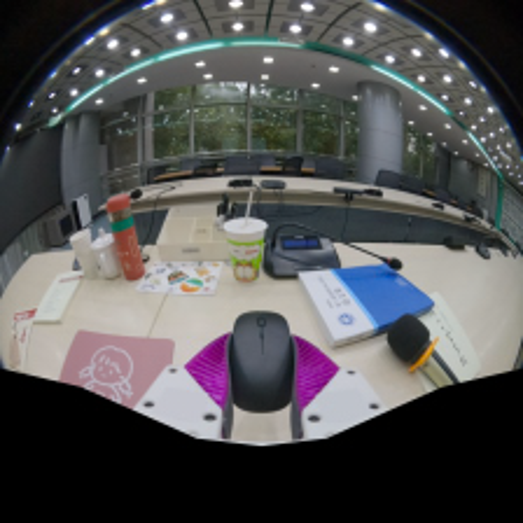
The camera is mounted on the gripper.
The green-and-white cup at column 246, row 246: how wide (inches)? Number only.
2.9
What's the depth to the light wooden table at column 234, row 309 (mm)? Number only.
398
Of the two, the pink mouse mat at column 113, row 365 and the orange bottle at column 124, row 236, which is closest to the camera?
pink mouse mat
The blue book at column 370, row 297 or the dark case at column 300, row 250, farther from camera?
dark case
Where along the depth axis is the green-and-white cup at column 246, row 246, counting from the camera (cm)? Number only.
41.4
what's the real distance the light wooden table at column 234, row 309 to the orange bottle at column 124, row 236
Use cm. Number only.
32.0
